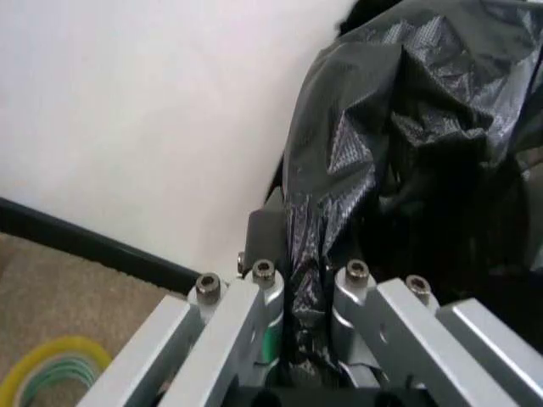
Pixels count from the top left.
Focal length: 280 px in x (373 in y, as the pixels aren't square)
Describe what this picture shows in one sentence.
A silver metal gripper is at a crumpled, shiny black plastic bag beside a white surface, with brown carpet and a yellow ring-shaped object at the lower left.
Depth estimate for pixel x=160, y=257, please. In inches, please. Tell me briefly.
Roughly 20.0 in from the viewpoint.
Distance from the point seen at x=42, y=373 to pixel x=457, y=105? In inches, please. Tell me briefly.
18.4 in
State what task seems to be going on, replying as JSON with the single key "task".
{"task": "gripping or handling a black plastic bag"}
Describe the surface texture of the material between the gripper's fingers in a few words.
shiny, wrinkled, with a fine embossed pattern
